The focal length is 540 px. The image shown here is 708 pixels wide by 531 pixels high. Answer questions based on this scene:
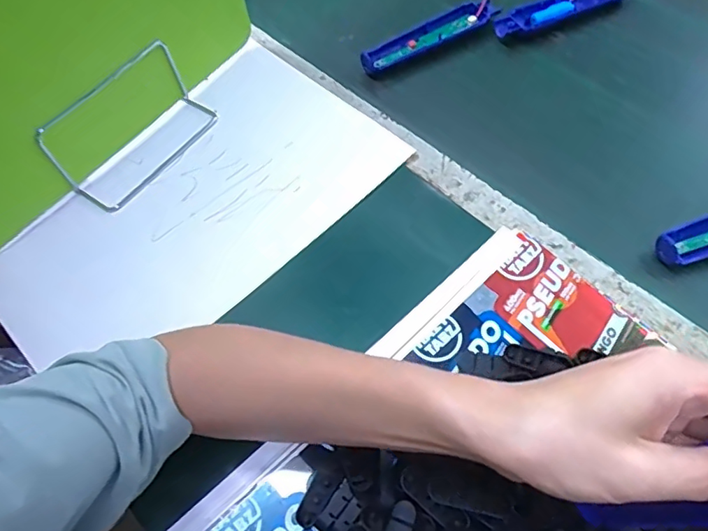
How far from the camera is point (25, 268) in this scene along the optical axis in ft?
1.61

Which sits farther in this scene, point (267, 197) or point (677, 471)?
point (267, 197)

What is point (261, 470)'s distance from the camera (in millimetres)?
379

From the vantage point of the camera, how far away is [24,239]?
497 mm

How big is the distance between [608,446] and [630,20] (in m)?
0.57

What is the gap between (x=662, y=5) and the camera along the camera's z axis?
611 millimetres

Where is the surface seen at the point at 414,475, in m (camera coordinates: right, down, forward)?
(0.038, 0.130, 0.331)

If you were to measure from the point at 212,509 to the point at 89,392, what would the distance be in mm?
129

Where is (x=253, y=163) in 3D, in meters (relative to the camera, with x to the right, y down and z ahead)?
(-0.097, -0.099, 0.528)

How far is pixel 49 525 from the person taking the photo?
282mm

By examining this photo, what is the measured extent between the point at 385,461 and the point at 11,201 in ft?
1.49

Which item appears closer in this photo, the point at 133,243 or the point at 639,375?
the point at 639,375

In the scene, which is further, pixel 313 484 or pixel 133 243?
pixel 133 243

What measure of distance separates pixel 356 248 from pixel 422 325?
91 millimetres

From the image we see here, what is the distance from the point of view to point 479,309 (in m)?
0.42

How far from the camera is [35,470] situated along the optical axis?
0.26 m

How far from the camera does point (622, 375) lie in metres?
0.23

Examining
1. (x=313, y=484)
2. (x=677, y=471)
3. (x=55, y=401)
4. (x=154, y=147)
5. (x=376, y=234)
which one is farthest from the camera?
(x=154, y=147)

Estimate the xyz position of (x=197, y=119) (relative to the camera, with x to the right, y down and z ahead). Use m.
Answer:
(-0.158, -0.148, 0.553)

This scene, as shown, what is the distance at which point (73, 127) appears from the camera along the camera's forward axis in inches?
21.38

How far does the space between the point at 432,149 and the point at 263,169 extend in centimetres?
16.5

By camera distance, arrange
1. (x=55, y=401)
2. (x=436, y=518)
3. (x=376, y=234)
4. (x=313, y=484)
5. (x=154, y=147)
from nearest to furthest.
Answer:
(x=55, y=401) < (x=436, y=518) < (x=313, y=484) < (x=376, y=234) < (x=154, y=147)

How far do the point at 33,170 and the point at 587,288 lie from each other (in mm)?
505
